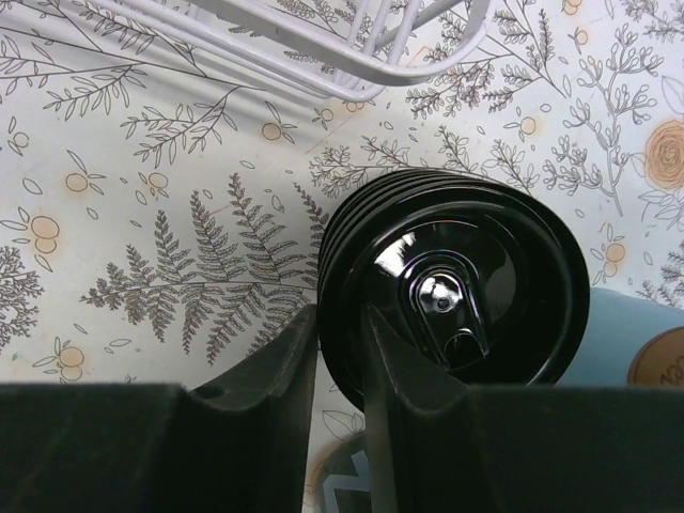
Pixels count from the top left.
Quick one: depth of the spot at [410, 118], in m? 0.208
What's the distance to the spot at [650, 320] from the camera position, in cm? 18.9
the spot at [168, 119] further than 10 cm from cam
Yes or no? yes
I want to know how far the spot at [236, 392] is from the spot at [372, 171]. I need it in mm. 154
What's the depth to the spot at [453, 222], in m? 0.134
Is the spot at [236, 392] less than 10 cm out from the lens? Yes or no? yes
